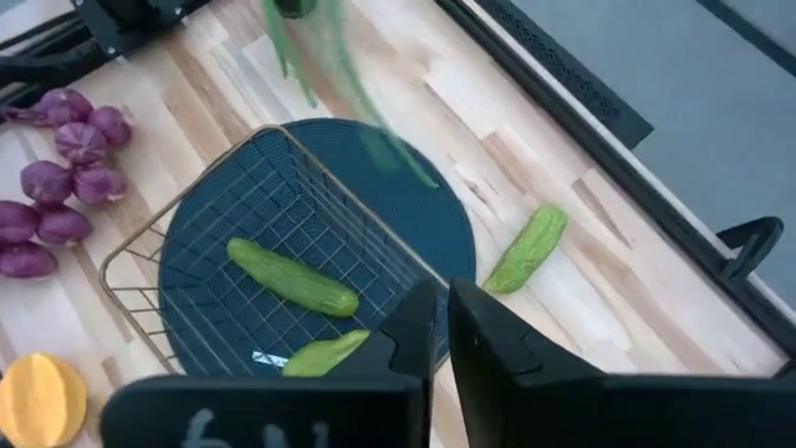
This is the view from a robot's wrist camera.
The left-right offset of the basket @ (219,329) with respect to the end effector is 224 millimeters left.
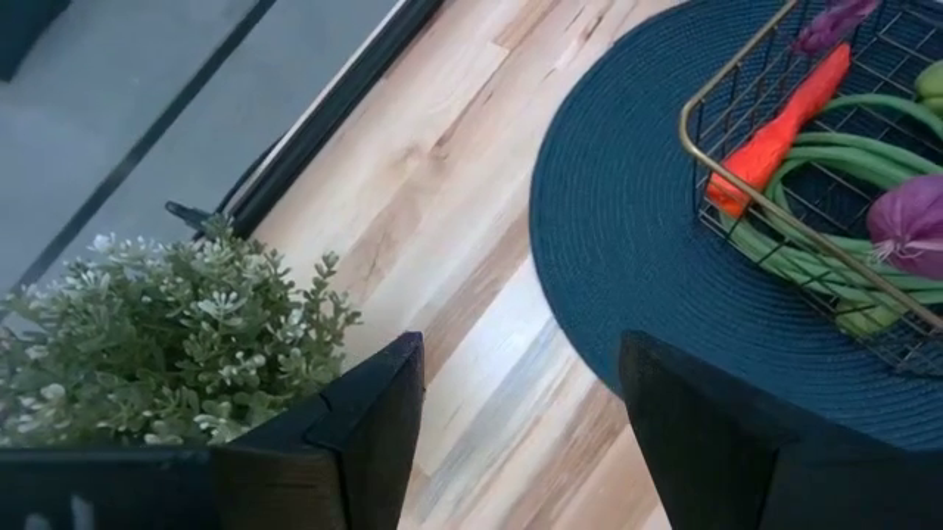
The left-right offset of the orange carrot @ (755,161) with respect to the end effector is 172 millimeters right.
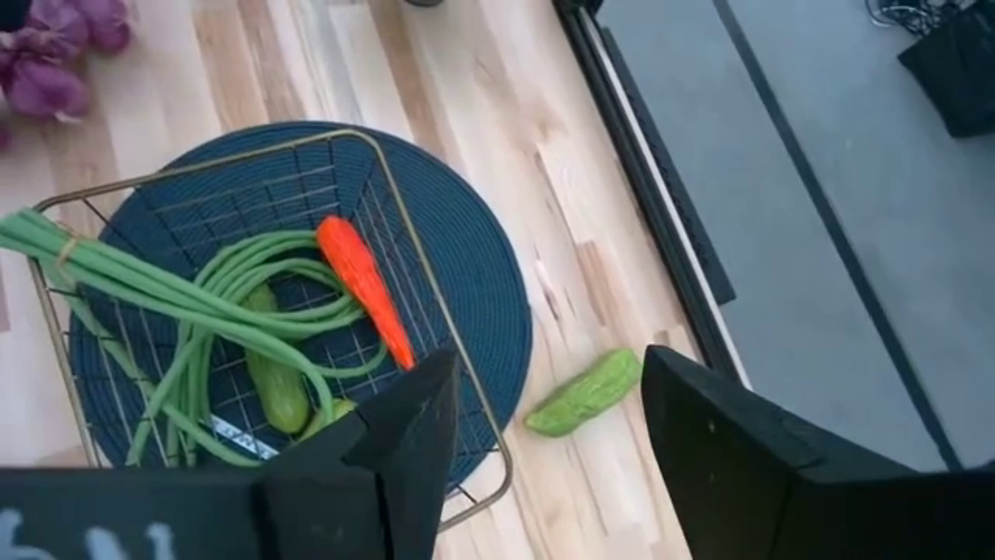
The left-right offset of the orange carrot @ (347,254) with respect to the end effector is 140 millimeters left.
